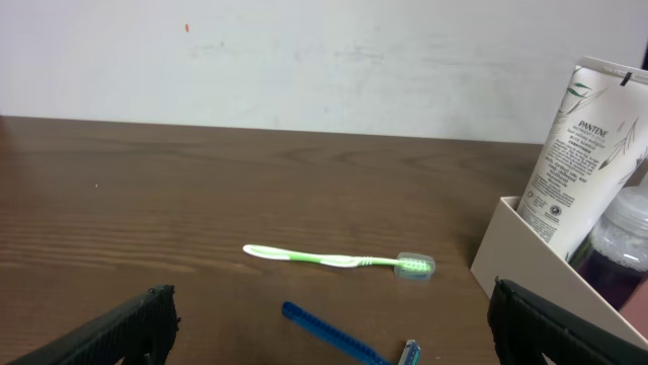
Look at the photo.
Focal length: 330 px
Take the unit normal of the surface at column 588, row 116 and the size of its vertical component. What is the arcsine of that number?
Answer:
Around 12°
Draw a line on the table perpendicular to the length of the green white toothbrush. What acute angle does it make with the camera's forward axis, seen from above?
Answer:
Around 8°
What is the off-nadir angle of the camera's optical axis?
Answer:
Around 58°
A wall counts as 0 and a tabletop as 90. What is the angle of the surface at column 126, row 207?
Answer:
Around 90°
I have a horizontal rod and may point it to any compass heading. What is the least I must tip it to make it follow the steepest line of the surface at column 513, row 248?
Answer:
Around 89°
